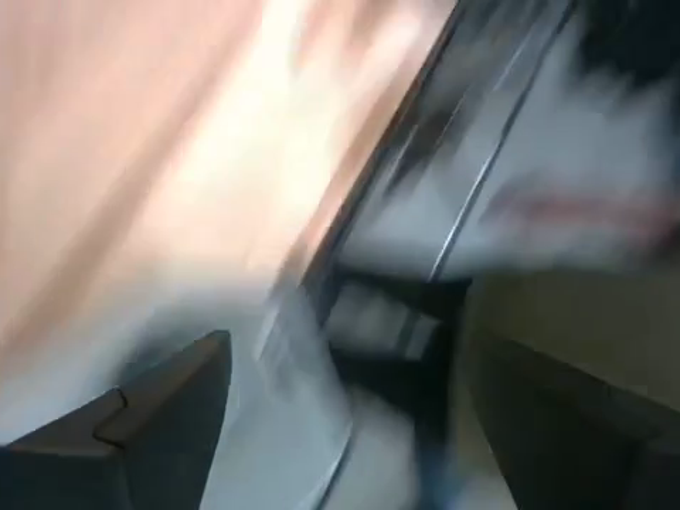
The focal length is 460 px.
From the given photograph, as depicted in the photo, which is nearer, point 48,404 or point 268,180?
point 48,404

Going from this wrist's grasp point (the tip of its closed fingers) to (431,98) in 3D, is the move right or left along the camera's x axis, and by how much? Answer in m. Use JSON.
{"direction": "right", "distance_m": 0.073}

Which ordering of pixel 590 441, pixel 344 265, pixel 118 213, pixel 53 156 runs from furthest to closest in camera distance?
pixel 344 265 → pixel 118 213 → pixel 53 156 → pixel 590 441

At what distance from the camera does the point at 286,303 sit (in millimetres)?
324

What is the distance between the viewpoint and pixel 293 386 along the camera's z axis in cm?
34.4

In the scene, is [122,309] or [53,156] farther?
[122,309]

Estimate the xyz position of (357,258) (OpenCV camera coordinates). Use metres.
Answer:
(0.014, 0.003, 0.377)

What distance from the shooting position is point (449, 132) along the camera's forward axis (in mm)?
358

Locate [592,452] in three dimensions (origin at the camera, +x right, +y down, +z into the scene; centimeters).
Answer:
(3.6, 2.8, 6.8)

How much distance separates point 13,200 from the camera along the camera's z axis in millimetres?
192

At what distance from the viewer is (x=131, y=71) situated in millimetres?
219

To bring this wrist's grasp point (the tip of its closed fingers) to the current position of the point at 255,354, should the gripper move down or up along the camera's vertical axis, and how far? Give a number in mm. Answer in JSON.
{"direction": "down", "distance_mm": 48}

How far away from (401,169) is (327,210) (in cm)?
6.9

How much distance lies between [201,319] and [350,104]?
186 millimetres

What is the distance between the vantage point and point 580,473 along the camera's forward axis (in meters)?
0.070

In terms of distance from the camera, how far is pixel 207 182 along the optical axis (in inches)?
10.30

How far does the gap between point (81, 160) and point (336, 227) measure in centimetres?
18.6

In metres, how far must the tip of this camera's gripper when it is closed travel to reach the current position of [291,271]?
0.216

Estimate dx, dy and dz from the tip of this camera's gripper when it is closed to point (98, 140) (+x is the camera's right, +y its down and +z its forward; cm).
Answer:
(-11.9, -7.5, 10.4)

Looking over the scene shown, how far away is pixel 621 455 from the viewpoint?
0.205 ft

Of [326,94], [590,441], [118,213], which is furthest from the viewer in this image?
[326,94]

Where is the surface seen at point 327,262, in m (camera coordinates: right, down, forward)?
(-0.010, 0.006, 0.350)

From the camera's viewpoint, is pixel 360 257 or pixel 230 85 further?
pixel 360 257

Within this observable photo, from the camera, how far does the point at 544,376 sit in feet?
0.265

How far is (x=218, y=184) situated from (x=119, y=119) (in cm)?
6.6

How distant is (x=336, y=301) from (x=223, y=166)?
0.147m

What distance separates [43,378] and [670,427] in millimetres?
244
